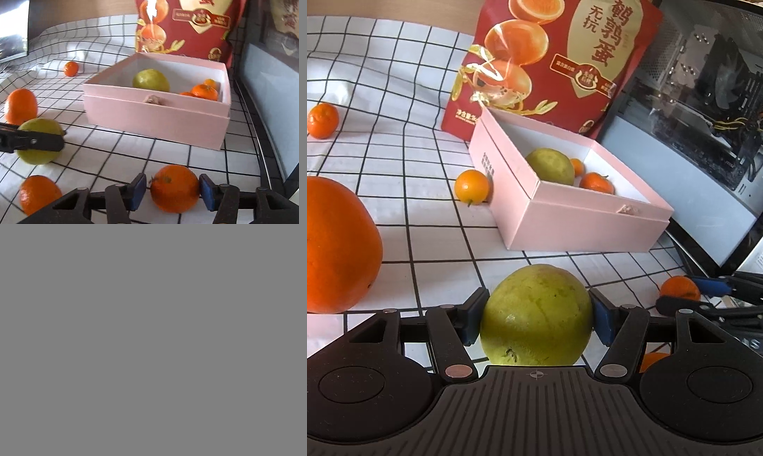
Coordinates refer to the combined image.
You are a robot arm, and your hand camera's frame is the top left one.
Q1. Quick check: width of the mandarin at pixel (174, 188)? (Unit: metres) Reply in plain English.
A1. A gripper closing on the mandarin at pixel (174, 188) needs an opening of about 0.038 metres.

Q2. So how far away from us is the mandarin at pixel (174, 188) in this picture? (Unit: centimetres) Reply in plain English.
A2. The mandarin at pixel (174, 188) is at a depth of 11.7 centimetres.

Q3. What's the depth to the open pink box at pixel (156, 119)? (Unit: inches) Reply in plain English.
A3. The camera sees the open pink box at pixel (156, 119) at a depth of 8.4 inches.

